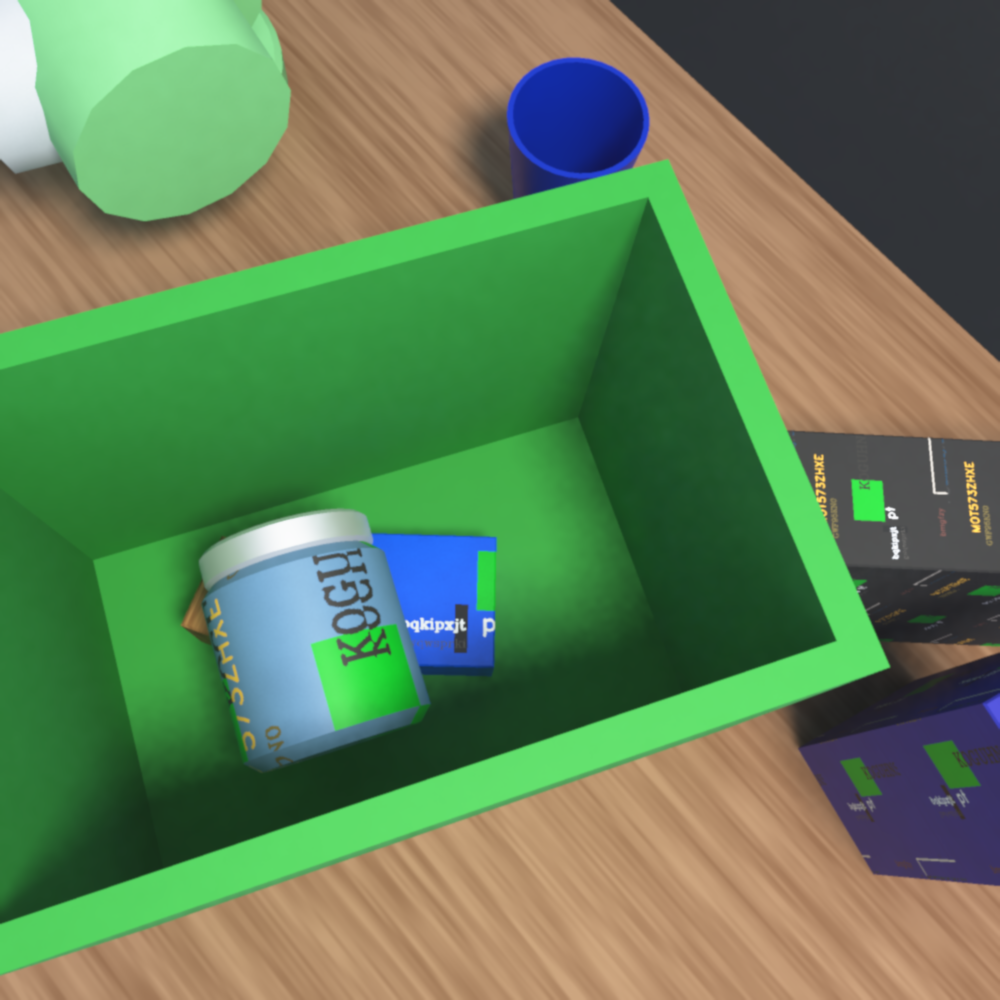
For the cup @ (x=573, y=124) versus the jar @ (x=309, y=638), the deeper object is the cup.
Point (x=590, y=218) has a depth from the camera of 39.2 centimeters.
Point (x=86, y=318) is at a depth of 36.5 centimeters.
